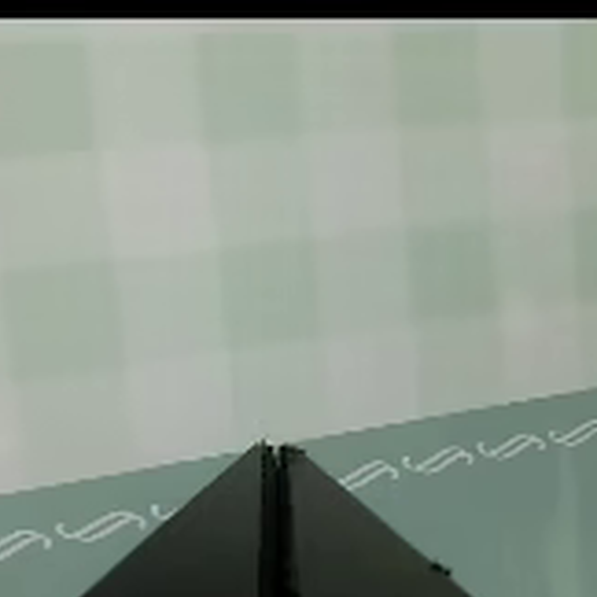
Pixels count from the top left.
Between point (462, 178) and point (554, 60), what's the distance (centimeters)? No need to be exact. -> ~7 cm.
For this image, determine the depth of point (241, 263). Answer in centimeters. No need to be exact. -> ~34 cm.
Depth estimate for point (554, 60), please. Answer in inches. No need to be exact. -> ~15 in.
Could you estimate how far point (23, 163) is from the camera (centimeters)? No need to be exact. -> ~31 cm.
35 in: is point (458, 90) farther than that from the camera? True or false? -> False.
